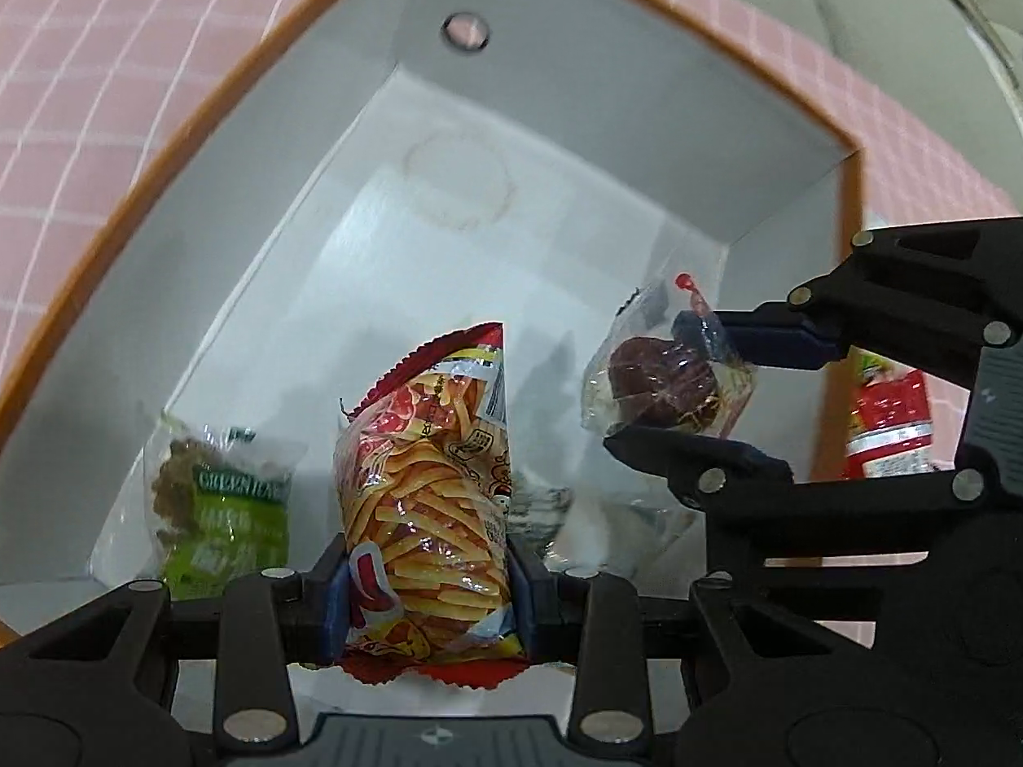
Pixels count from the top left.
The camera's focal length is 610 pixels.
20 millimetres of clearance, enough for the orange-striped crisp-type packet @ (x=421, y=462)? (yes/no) No.
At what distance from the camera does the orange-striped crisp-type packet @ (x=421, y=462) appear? Approx. 131 millimetres.
